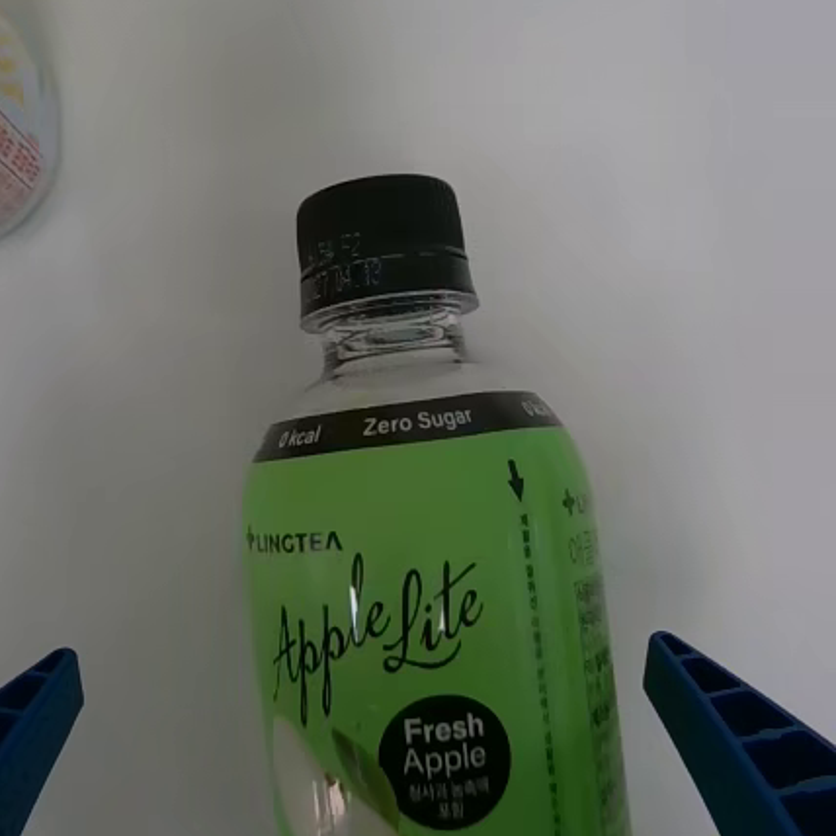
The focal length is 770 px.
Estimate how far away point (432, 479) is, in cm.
11.2
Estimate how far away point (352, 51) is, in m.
0.173
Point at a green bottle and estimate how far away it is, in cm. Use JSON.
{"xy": [436, 694], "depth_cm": 11.0}
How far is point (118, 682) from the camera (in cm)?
16.8
